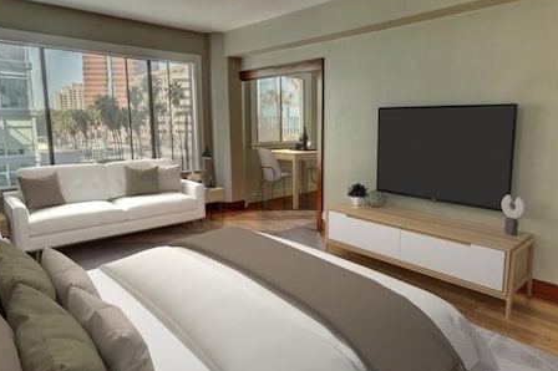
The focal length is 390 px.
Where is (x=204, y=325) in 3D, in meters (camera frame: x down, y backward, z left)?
(0.53, -1.52, 0.27)

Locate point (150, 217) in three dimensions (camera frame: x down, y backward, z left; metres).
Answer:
(0.34, -4.41, 1.37)

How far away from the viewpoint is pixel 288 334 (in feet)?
4.56

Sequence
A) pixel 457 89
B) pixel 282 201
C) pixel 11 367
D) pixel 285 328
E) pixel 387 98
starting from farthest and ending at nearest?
pixel 282 201
pixel 387 98
pixel 457 89
pixel 285 328
pixel 11 367

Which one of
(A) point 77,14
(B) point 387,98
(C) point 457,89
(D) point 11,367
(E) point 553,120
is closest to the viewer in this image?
(D) point 11,367

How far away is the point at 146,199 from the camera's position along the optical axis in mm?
4510

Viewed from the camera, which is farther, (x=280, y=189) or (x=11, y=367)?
(x=280, y=189)

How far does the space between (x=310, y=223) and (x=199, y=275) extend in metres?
3.35

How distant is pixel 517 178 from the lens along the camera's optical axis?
2.80 metres

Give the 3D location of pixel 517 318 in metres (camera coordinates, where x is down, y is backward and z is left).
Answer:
(0.92, -2.55, -1.65)

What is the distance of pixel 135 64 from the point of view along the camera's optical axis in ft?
16.8

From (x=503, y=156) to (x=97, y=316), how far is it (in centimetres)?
278

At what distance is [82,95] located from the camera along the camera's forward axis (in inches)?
190

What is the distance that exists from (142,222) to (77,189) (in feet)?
2.58

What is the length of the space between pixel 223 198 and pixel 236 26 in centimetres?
232

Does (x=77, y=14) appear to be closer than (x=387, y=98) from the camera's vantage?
No

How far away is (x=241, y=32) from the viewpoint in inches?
200

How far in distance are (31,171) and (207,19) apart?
250cm

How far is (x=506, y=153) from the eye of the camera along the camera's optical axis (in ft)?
9.08

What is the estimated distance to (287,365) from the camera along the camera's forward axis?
1265 mm

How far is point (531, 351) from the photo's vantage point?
85.2 inches

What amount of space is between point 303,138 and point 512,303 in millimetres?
4183

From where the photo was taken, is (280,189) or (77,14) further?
(280,189)
